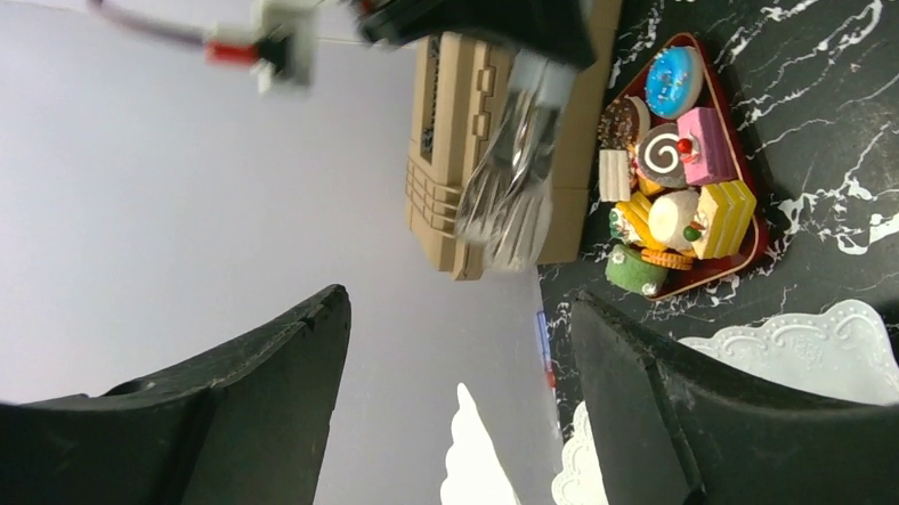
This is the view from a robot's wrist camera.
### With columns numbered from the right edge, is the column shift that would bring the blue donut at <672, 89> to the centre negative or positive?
Positive.

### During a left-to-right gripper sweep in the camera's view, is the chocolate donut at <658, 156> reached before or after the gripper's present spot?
After.

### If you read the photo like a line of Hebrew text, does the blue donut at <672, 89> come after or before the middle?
Before.

